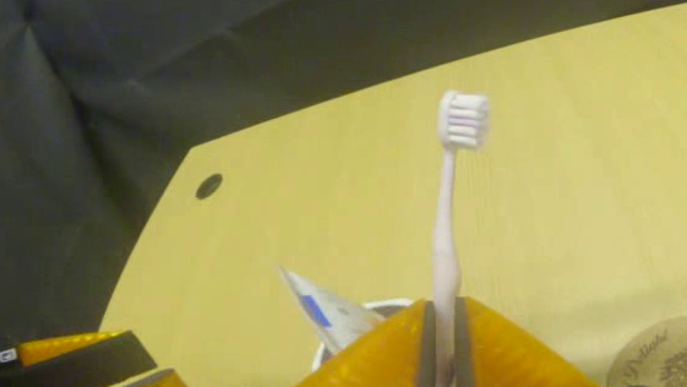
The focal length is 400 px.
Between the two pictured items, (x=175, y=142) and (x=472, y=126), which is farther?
(x=175, y=142)

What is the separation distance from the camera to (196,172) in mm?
580

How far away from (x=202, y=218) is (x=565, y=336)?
1.338 feet

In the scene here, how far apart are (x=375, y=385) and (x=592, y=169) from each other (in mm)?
260

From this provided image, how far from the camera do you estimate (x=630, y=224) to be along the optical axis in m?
0.217

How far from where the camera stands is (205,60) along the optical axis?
0.626 meters

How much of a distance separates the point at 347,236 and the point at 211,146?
37.3 cm

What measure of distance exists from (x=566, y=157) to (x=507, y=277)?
0.412 ft

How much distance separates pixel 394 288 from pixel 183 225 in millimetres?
319

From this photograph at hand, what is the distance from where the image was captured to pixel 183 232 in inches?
18.69

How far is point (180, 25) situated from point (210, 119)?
21.7cm

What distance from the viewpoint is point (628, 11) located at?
0.364 metres

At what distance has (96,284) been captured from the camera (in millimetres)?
874

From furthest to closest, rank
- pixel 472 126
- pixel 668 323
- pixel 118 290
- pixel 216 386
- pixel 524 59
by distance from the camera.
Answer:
1. pixel 118 290
2. pixel 524 59
3. pixel 216 386
4. pixel 668 323
5. pixel 472 126

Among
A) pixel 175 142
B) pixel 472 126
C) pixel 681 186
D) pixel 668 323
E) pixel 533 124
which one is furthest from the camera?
pixel 175 142

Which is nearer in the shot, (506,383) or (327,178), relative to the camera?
(506,383)

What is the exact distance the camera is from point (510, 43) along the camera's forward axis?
0.457 metres

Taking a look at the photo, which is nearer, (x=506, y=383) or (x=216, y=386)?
(x=506, y=383)

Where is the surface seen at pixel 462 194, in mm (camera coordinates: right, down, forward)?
(95, 1, 314)

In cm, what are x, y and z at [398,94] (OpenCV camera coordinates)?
(6.4, -13.5, 46.8)

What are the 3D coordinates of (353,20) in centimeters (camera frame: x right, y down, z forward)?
(0.5, -26.2, 49.6)

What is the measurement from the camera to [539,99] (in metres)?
0.347

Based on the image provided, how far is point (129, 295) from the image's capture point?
1.486 feet
